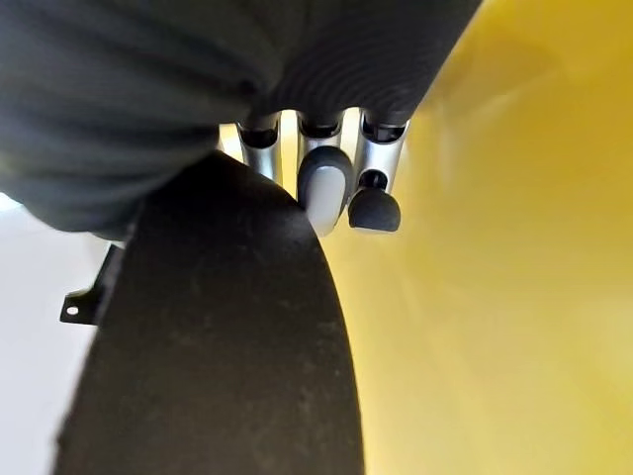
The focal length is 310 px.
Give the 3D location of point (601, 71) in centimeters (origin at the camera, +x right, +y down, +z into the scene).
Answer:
(13.7, -8.2, 13.9)

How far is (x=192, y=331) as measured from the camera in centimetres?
5.0

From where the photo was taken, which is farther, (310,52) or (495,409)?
(495,409)

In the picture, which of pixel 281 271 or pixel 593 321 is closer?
pixel 281 271

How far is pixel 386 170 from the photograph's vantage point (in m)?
0.115

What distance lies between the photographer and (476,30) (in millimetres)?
174

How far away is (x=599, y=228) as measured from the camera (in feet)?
0.476

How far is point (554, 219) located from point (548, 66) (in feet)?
0.252

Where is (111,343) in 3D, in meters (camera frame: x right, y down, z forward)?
(-0.026, 0.013, 0.043)

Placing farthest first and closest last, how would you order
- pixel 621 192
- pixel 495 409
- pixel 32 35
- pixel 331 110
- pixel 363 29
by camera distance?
pixel 495 409 → pixel 621 192 → pixel 331 110 → pixel 363 29 → pixel 32 35

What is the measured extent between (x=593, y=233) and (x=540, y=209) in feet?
0.082

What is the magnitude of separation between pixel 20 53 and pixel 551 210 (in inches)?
7.98

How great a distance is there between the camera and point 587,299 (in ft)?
0.489

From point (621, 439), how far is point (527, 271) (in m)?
0.084

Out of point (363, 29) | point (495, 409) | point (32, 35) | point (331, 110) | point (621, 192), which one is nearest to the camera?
point (32, 35)

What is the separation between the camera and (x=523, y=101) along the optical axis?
168 mm

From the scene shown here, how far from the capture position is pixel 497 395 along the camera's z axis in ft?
0.584

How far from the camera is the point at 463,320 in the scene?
0.192 metres

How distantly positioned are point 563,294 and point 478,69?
0.131 m

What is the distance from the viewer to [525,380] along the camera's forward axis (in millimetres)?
169

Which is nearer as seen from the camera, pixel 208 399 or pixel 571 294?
pixel 208 399

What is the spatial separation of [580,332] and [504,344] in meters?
0.035

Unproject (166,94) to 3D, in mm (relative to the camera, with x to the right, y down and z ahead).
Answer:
(-19, -23, 45)
